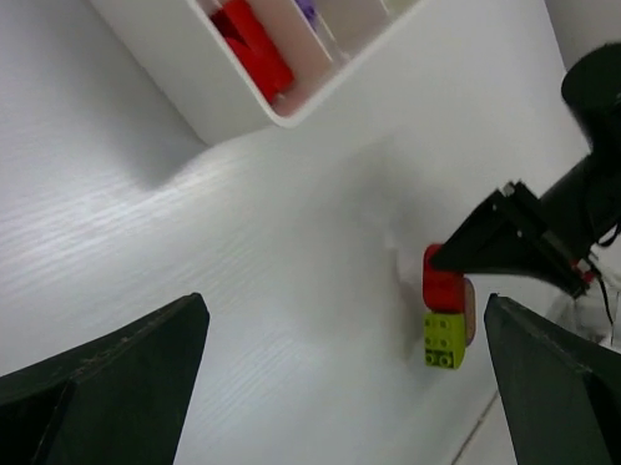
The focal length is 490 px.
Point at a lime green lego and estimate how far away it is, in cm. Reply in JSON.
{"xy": [445, 330], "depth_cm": 42.3}
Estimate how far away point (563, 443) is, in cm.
9.4
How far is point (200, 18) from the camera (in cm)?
23.4
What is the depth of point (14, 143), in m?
0.253
